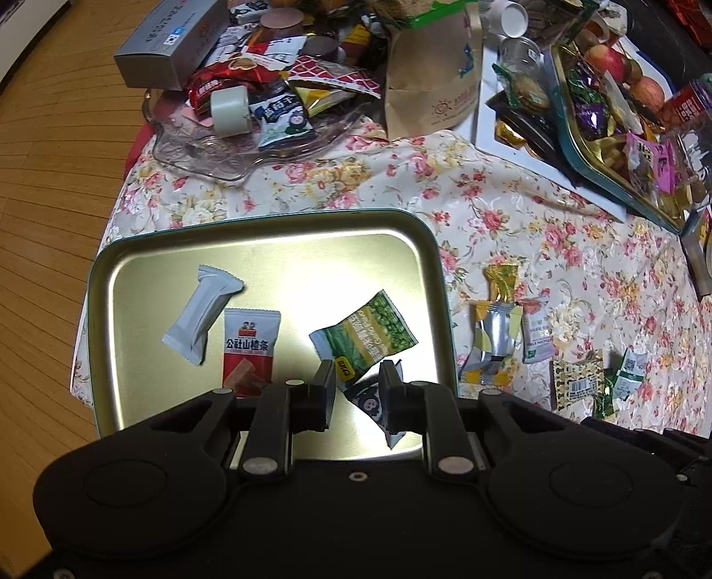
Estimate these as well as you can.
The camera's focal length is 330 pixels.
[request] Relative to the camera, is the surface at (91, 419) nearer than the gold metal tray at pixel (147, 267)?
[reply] Nope.
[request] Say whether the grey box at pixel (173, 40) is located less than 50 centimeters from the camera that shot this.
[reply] Yep.
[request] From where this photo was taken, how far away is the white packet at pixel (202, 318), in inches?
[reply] 9.1
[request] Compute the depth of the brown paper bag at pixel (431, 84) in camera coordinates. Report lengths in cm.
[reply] 24.4
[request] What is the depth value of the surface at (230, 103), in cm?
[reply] 23.0
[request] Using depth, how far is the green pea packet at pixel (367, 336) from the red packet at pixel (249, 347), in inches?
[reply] 3.6
